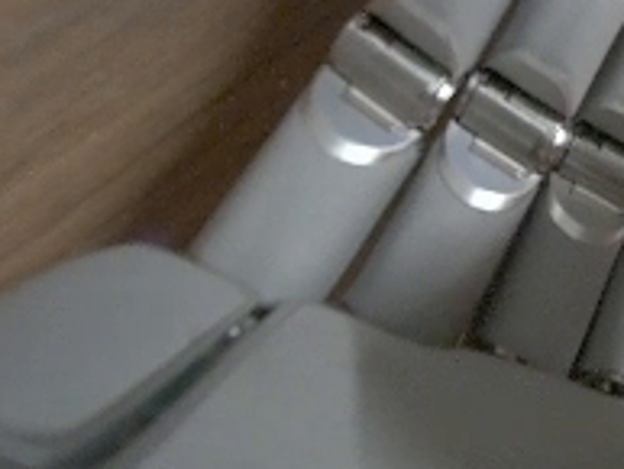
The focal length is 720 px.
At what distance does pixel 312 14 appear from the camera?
163 millimetres

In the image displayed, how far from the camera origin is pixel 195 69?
15.8 centimetres

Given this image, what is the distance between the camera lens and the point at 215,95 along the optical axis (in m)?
0.16

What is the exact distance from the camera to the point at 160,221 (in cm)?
16.3

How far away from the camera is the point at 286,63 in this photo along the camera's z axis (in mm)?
164

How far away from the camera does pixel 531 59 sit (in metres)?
0.10

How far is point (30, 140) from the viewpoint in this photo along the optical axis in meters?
0.15

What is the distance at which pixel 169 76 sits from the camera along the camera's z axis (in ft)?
0.51
